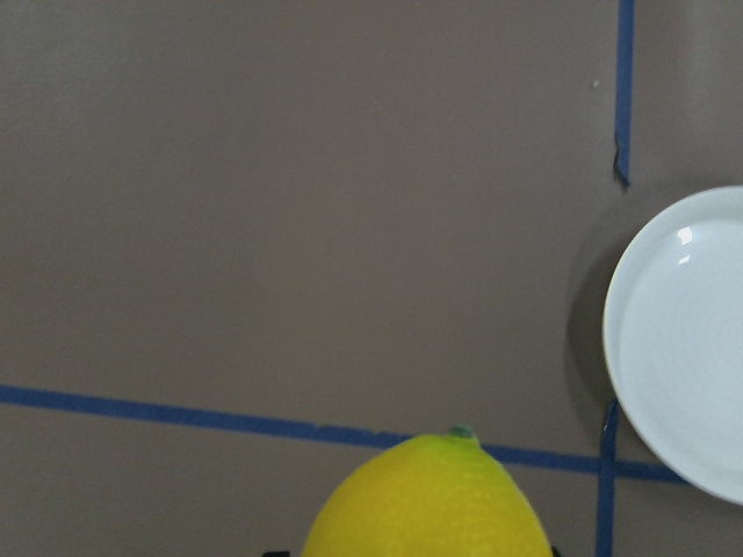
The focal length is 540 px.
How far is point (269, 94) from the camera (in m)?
0.338
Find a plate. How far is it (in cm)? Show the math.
Pixel: (675, 296)
Endpoints: (672, 204), (672, 469)
Span in pixels = 469 - 204 = 265 px
True span ~ 15.3 cm
Depth = focal length * true span / span in pixels = 540 * 15.3 / 265 = 31.2 cm
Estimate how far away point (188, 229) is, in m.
0.324
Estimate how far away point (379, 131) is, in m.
0.337
